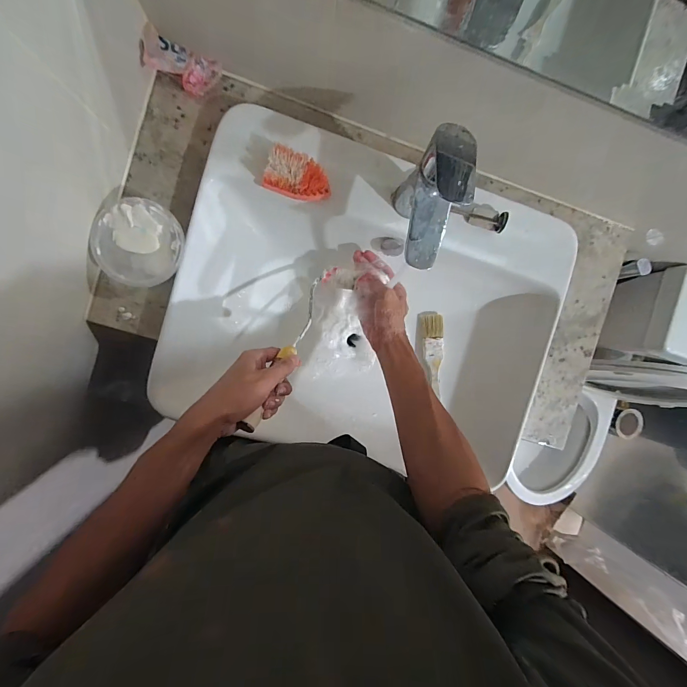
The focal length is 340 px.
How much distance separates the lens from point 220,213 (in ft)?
1.653

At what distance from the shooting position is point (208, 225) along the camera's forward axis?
0.498 meters

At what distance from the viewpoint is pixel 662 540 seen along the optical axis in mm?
1378

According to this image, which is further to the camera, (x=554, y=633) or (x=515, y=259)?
(x=515, y=259)

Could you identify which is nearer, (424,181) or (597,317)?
(424,181)

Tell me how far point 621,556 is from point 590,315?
1.465m

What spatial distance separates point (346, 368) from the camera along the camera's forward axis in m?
0.623

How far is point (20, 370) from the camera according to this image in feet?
1.368

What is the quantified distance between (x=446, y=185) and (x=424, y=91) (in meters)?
0.267

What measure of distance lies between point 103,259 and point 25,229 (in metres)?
0.092

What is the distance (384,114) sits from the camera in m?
0.524

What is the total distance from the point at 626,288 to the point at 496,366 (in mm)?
457

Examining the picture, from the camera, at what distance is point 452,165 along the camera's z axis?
1.134 ft

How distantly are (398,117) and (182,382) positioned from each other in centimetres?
52.2

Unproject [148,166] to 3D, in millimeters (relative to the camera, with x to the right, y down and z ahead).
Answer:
(-289, -262, 503)

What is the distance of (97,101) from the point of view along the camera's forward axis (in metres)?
0.402

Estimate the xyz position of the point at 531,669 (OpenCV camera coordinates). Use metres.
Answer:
(0.107, 0.186, 0.193)

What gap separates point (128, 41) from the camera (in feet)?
1.381

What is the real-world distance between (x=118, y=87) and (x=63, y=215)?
0.177 m

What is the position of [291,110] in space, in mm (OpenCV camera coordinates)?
(-78, -352, 511)

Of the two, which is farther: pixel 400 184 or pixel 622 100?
pixel 622 100

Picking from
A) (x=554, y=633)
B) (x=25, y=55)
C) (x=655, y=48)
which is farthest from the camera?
(x=655, y=48)

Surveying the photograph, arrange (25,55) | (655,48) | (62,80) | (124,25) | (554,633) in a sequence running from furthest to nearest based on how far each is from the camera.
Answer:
(655,48)
(124,25)
(62,80)
(25,55)
(554,633)
